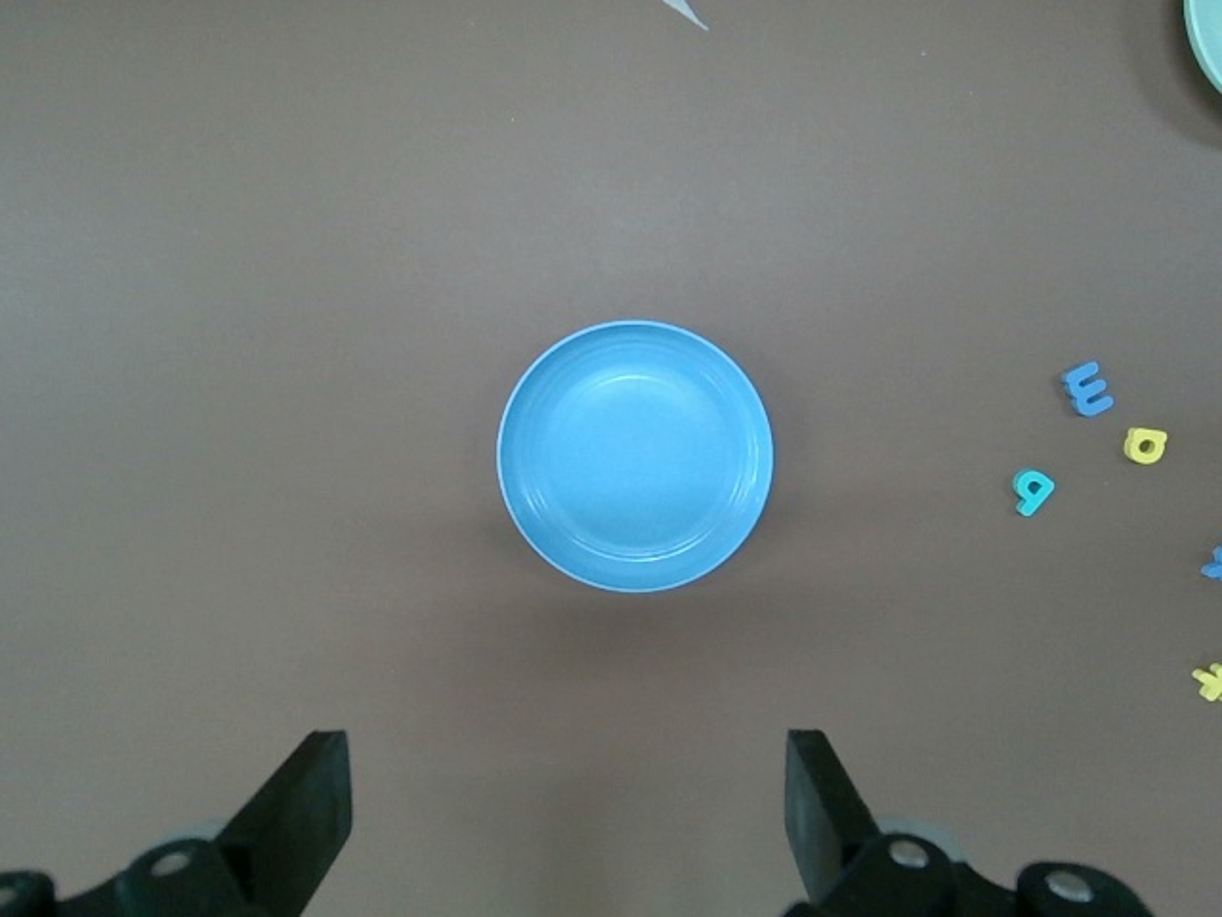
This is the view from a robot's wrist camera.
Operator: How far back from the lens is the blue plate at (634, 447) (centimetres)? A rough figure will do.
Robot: That's 55 centimetres.
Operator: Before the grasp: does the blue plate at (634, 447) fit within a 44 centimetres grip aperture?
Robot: Yes.
